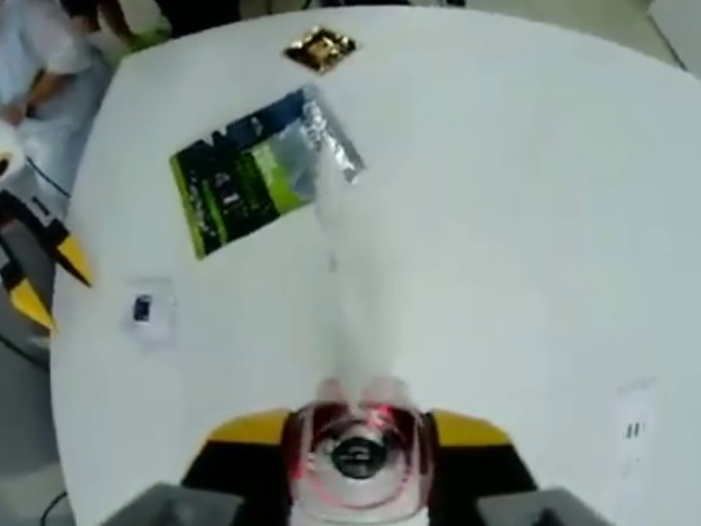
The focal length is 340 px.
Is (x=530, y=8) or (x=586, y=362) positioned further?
(x=530, y=8)

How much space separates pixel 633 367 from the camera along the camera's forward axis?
8.53 inches

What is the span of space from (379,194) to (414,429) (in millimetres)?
208

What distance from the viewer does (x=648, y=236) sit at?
0.241 meters

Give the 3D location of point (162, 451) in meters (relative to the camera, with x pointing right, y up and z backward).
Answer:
(-0.165, -0.165, -0.232)

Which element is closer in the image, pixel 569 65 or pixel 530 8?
pixel 569 65

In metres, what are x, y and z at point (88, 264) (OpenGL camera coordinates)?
(-0.268, -0.002, -0.276)

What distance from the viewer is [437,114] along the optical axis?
28.3 cm

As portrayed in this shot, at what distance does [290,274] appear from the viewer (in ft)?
0.848

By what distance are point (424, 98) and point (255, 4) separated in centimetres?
174.0

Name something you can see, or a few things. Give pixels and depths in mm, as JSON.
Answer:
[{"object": "packet", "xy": [321, 48], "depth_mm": 312}, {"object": "sachet", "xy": [150, 311], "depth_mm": 259}, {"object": "pouch", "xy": [248, 171], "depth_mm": 279}, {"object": "tube", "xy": [351, 336], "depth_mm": 245}]

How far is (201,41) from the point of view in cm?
33.8

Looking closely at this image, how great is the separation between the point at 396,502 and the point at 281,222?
8.91 inches

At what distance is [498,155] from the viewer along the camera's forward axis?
26.9cm

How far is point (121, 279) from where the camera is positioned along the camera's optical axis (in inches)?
10.63

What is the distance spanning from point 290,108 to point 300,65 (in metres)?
0.062

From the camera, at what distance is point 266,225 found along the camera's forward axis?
268 mm

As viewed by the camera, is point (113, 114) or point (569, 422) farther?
point (113, 114)
